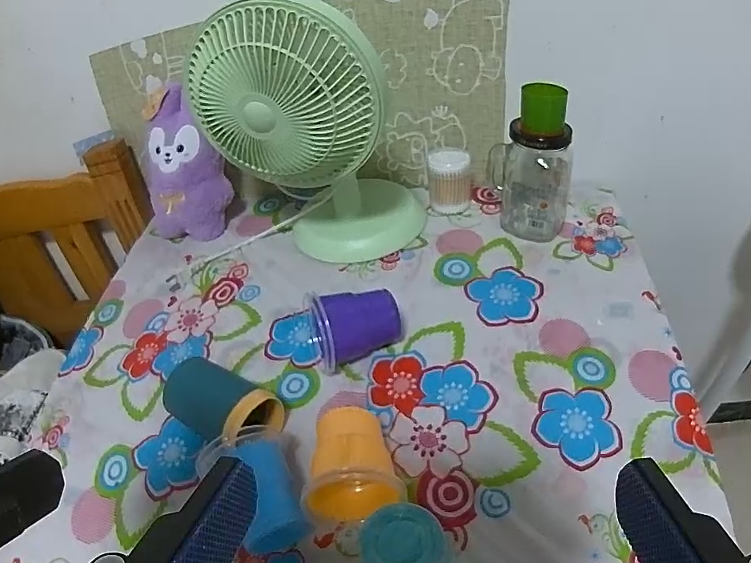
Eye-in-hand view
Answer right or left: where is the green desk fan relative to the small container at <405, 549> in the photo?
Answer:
left
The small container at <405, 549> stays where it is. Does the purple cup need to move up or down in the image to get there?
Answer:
down
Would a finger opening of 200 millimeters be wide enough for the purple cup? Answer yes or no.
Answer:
yes
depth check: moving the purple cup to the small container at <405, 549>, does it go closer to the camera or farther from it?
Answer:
closer
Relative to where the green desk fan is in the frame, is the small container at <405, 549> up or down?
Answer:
down
